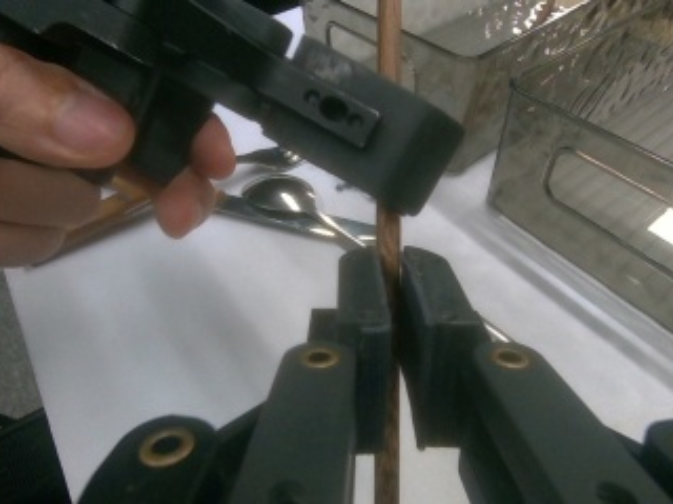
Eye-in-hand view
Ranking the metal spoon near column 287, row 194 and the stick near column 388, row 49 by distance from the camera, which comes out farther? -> That would be the metal spoon.
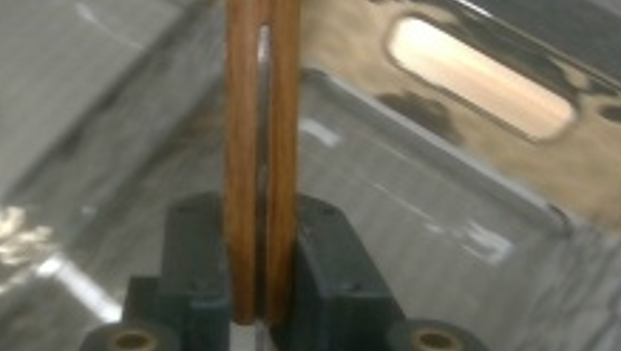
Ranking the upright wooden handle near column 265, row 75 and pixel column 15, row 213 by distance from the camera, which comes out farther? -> That would be pixel column 15, row 213.
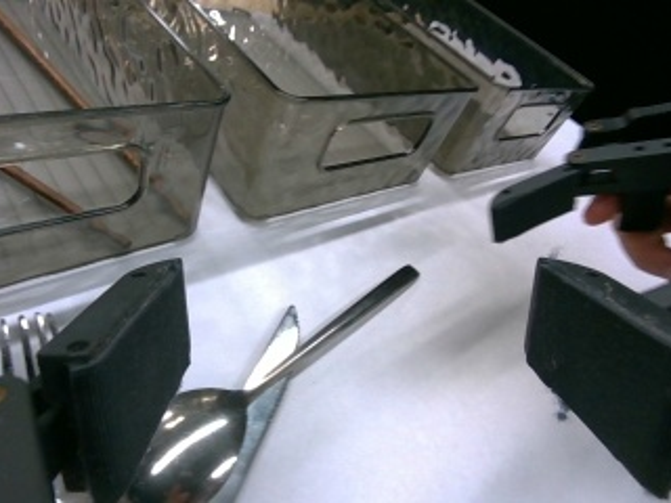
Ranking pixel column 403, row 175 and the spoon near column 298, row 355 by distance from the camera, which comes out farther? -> That would be pixel column 403, row 175.
